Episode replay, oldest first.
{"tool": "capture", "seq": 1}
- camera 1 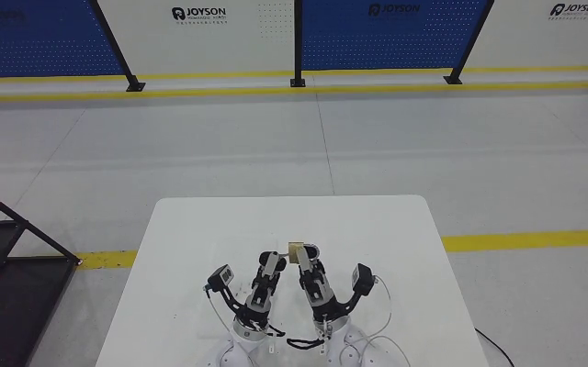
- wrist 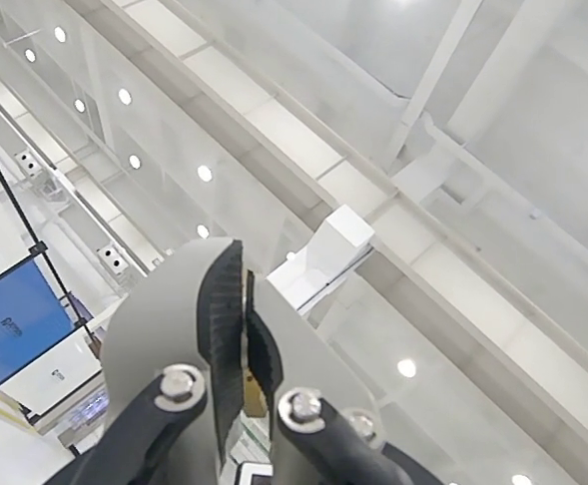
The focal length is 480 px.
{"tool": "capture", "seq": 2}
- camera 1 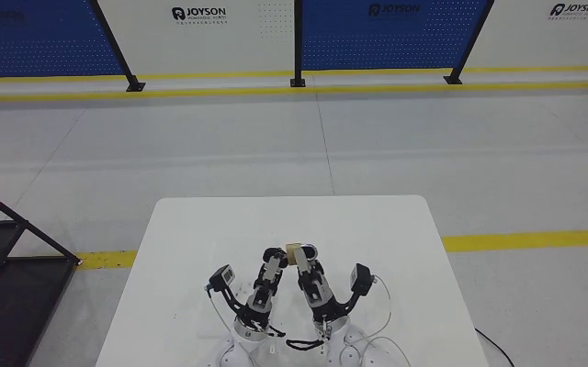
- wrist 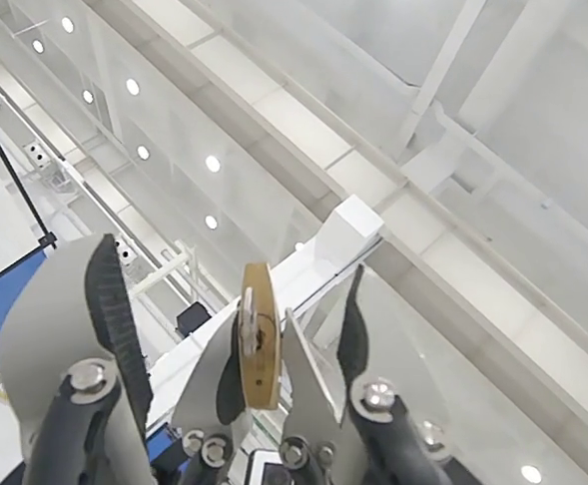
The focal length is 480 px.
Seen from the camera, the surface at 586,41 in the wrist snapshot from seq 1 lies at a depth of 11.4 ft.
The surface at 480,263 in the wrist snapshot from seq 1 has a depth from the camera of 16.9 ft.
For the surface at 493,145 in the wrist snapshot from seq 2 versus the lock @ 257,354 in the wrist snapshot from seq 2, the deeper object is the surface at 493,145 in the wrist snapshot from seq 2.
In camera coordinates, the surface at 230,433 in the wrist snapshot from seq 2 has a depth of 0.5 ft.
